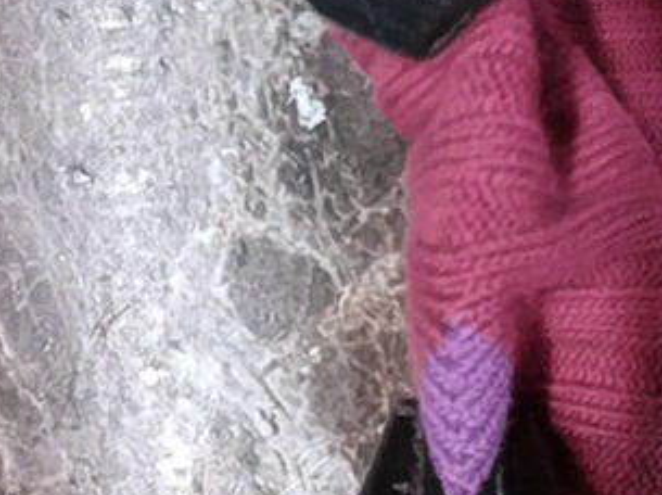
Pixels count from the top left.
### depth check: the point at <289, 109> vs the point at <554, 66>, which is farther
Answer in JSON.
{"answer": "point at <289, 109>"}

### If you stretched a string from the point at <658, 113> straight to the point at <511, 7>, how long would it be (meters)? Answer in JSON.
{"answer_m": 0.039}

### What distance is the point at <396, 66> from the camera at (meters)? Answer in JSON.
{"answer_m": 0.085}

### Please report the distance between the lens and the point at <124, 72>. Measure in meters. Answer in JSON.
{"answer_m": 0.115}

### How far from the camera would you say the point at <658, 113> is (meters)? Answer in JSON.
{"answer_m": 0.098}

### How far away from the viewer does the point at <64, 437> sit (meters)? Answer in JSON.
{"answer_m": 0.125}

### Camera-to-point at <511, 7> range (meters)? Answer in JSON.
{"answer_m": 0.071}

